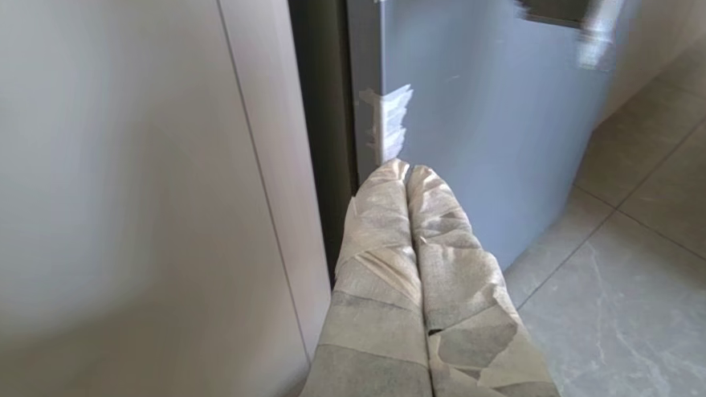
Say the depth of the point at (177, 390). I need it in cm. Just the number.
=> 63.5
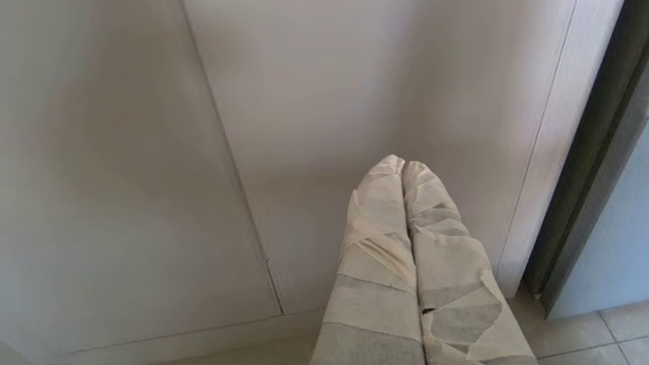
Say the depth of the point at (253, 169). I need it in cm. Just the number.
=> 66.5
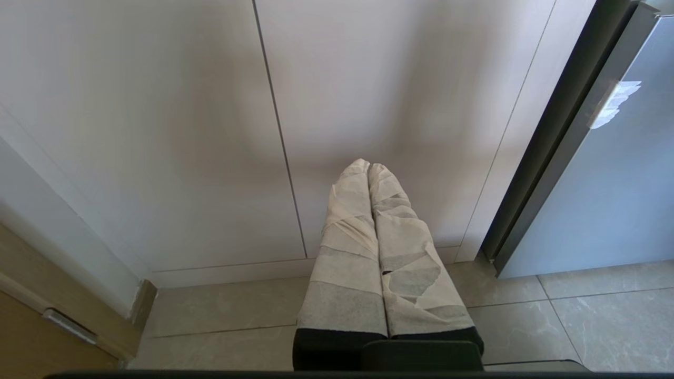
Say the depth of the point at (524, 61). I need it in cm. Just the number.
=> 59.0
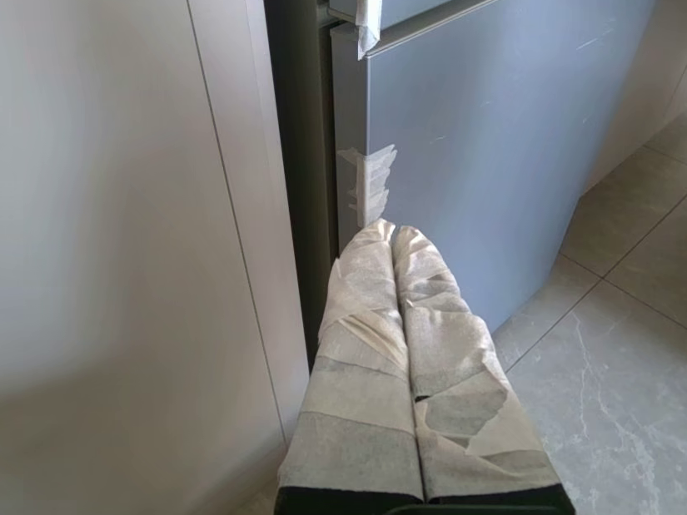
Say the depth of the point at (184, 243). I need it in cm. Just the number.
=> 49.8
